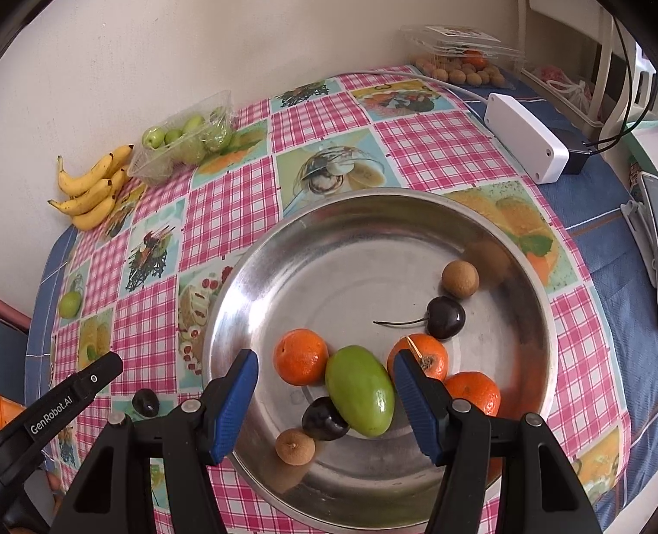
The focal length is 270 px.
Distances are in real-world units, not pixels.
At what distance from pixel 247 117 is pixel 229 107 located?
0.180ft

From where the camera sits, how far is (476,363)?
0.146 meters

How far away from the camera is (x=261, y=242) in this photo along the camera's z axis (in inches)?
7.53

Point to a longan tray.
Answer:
(459, 54)

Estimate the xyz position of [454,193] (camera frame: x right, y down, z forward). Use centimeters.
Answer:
(11.0, -6.6, 20.9)

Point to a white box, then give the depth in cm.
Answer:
(526, 136), 18.5 cm

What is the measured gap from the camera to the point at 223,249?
24.2 centimetres

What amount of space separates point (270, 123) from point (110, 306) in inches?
13.29

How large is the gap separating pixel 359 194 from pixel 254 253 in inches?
3.49

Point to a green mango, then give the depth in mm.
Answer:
[358, 389], 129 mm

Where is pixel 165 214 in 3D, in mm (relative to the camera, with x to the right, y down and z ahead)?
(-216, -74, 300)

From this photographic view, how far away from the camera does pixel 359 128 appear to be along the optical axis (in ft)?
0.910

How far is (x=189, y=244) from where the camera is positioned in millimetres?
261

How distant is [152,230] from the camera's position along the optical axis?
0.293 meters

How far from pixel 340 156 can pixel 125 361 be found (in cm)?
32.3

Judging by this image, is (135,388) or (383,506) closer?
(383,506)

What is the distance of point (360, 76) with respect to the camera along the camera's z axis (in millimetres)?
352

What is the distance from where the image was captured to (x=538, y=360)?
0.114 m

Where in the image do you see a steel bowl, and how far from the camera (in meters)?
(411, 231), 0.193 meters

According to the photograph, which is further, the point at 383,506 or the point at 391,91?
the point at 391,91

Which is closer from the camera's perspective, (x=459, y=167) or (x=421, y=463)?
(x=421, y=463)
